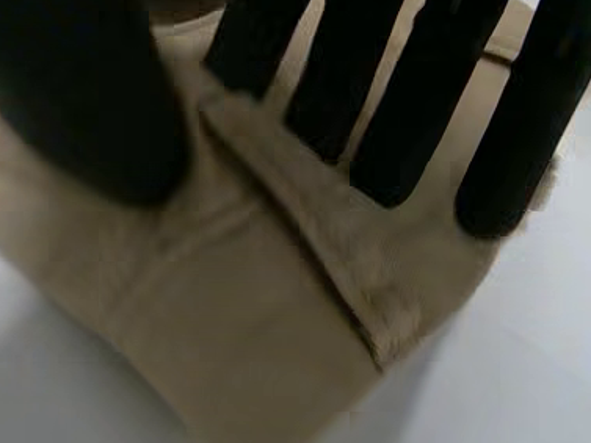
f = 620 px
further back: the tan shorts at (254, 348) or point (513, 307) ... point (513, 307)
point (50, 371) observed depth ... 0.118 metres
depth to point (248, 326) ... 0.135 metres
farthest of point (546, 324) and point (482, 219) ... point (546, 324)
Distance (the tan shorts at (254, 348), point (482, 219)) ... 0.056 metres
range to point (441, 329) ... 0.167 metres
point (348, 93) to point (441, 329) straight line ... 0.068 metres
